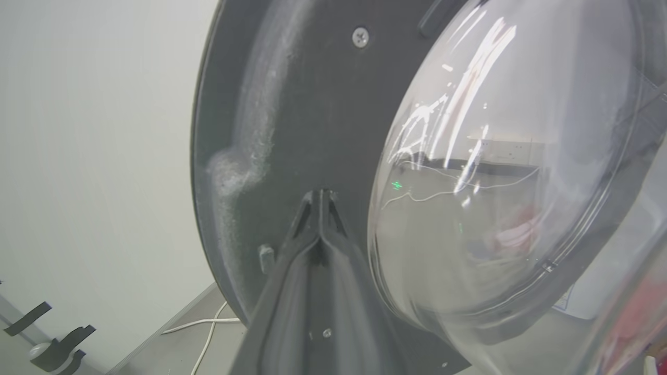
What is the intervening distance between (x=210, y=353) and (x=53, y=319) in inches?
14.34

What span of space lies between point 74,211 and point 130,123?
20.6 centimetres

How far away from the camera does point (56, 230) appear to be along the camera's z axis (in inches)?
18.93

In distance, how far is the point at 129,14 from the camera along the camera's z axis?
443mm

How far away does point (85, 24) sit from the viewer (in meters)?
0.413

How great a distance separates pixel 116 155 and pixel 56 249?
0.748 ft

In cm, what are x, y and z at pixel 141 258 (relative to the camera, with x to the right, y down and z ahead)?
(-44.1, 18.1, 58.8)

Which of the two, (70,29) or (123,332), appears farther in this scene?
(123,332)

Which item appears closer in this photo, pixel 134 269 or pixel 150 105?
pixel 150 105

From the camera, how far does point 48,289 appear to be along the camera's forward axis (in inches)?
19.45

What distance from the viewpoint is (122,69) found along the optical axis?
0.457 m

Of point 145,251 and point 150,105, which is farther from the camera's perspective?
point 145,251

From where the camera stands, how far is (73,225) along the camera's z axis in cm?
49.1

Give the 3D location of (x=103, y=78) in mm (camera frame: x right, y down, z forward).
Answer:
(-408, -185, 446)

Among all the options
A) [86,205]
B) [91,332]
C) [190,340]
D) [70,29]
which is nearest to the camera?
[70,29]

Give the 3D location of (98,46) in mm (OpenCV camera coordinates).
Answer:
(-404, -236, 427)

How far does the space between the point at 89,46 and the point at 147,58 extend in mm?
87

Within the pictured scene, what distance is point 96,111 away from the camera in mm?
456

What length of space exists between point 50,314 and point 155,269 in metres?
0.213

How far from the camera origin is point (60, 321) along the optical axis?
52.4 centimetres

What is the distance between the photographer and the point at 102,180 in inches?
19.52

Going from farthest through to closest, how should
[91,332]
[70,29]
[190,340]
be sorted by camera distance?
[190,340]
[91,332]
[70,29]

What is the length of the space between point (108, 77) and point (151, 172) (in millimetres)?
198
